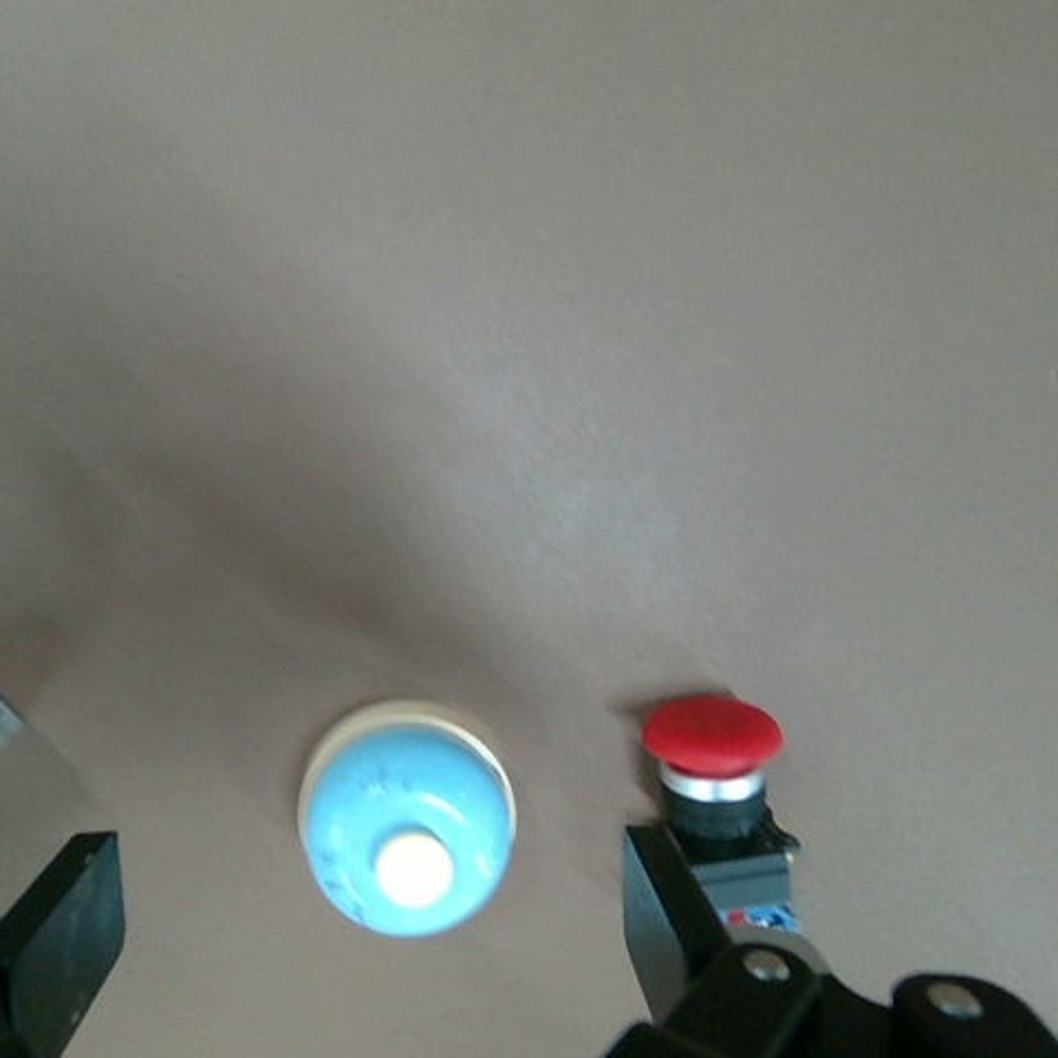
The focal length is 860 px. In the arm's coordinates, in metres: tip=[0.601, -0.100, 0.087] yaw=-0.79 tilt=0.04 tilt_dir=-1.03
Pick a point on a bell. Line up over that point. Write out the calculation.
Bell: pixel (406, 821)
Where the gripper would land: (375, 692)
Offset right in the picture ≈ 0.008 m
Offset up in the picture ≈ -0.025 m
Picture right, in the arm's axes = (cos(yaw), sin(yaw)) = (cos(-0.79), sin(-0.79)) = (0.704, -0.710)
Picture up, in the arm's axes = (-sin(yaw), cos(yaw)) = (0.710, 0.704)
Move = offset right × picture right + offset up × picture up = 0.008 × (0.704, -0.710) + (-0.025) × (0.710, 0.704) = (-0.012, -0.023) m
New position = tip + move = (0.601, -0.100) + (-0.012, -0.023) = (0.589, -0.123) m
Distance to move = √((-0.012)² + (-0.023)²) = 0.026 m
Lined up before the move (within 0.02 m)? 0.026 ≥ 0.02, so no
